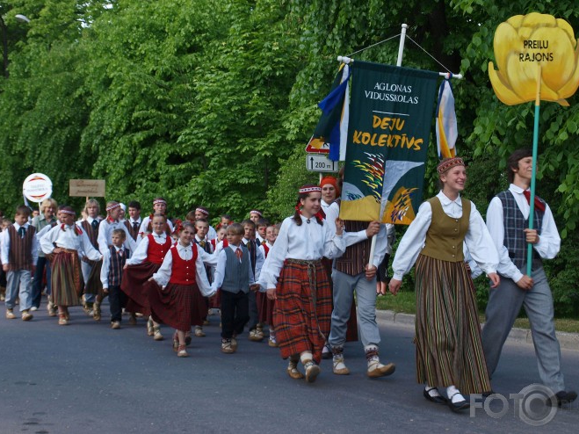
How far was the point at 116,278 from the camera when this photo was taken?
44.9ft

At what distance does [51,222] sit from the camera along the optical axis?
54.0 ft

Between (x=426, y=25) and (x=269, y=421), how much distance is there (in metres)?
11.0

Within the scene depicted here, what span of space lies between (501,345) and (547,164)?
509 centimetres

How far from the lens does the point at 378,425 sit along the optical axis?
21.6 feet

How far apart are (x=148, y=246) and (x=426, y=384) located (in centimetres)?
583

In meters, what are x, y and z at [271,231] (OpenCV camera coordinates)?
(-0.25, 0.20, 12.89)

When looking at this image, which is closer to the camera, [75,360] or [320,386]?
[320,386]

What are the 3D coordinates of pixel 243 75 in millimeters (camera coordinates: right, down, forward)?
(-1398, -4343, 28040)

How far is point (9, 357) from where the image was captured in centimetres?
1010

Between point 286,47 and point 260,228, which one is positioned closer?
point 260,228

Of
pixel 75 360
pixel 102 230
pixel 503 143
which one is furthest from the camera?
pixel 102 230

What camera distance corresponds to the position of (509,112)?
12.1m

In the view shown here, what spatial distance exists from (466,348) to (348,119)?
2.62m

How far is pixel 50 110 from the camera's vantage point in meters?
35.6

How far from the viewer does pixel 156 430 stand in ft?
21.2

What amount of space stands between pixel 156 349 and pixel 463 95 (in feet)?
22.9

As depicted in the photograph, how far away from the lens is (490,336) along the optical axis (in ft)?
24.3

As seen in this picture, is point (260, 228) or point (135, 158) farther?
point (135, 158)

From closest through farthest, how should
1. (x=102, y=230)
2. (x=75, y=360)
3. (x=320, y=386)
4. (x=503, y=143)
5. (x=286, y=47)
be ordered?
(x=320, y=386), (x=75, y=360), (x=503, y=143), (x=102, y=230), (x=286, y=47)

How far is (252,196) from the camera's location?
28335 millimetres

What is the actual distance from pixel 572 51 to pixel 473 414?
334 centimetres

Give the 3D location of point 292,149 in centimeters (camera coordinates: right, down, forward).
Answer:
(8, -201, 2739)
